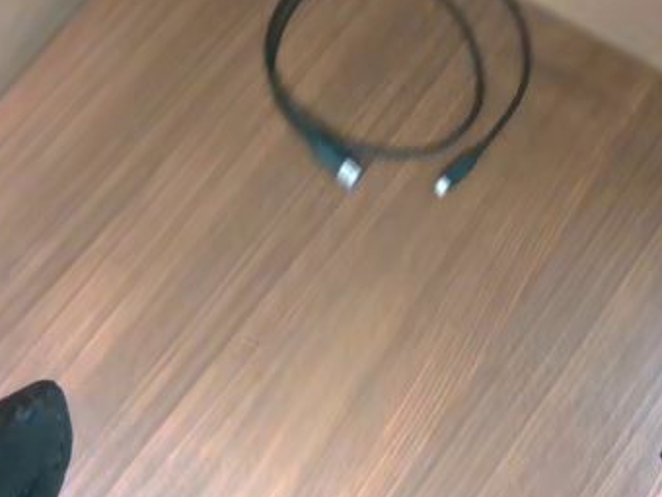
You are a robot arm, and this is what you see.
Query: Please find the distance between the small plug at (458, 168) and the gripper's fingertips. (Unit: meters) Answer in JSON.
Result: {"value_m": 0.329}
